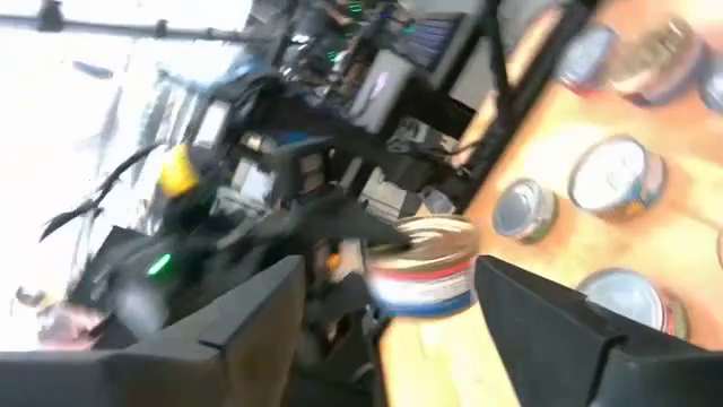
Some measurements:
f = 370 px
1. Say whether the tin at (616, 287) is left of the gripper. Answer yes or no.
No
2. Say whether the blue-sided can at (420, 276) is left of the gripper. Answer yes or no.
No
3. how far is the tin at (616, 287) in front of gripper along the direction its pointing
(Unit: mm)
Around 181 mm
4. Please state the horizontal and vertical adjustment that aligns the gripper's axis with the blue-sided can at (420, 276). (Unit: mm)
Right by 25 mm, down by 63 mm
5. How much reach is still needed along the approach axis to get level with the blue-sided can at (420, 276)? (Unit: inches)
Around 4.1 in
